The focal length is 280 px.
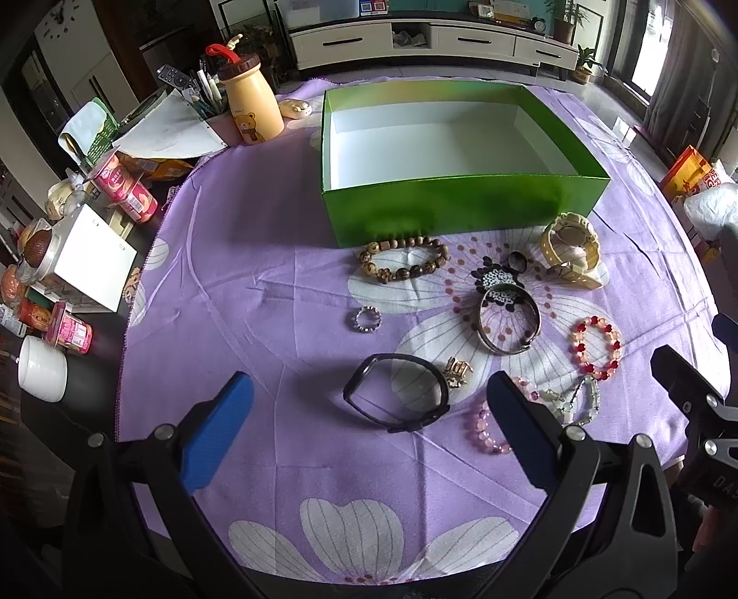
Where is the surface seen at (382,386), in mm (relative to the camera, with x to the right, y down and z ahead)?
(10, 71, 203)

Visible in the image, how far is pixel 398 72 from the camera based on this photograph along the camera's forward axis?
136.2 cm

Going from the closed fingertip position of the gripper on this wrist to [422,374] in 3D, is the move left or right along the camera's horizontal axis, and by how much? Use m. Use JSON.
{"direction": "right", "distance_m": 0.040}

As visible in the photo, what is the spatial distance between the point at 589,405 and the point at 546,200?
0.614 ft

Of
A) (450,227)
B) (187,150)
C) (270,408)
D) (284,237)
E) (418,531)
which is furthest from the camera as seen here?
(187,150)

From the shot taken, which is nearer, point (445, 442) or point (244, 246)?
point (445, 442)

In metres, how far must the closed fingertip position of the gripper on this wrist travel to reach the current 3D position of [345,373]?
0.086

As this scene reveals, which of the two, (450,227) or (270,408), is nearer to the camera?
(270,408)

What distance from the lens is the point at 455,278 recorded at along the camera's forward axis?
23.7 cm

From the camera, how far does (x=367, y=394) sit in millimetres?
202

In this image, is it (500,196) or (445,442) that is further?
(500,196)

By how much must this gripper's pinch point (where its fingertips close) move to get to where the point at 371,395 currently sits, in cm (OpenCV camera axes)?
(0.3, 4.2, 7.0)

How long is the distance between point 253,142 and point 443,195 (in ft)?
1.070

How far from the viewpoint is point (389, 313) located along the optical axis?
0.229 meters

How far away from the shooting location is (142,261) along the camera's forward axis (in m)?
0.298

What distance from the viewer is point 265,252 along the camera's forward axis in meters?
0.269

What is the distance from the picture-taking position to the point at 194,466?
0.200 feet

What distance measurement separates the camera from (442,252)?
24.3 centimetres

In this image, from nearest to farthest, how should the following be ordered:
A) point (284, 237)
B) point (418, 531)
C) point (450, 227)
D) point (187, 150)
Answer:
1. point (418, 531)
2. point (450, 227)
3. point (284, 237)
4. point (187, 150)

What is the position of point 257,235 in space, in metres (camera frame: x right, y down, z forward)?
(-0.119, -0.060, 0.281)

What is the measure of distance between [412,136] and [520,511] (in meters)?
0.420

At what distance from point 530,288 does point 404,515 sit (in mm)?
215

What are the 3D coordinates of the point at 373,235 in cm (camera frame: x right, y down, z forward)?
(0.4, -5.1, 24.8)

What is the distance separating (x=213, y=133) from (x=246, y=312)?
0.969ft

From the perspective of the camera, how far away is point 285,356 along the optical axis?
0.219 m

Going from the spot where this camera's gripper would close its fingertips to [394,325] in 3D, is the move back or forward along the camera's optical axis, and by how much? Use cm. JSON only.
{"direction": "forward", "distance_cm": 9.3}

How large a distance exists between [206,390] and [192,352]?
0.136 feet
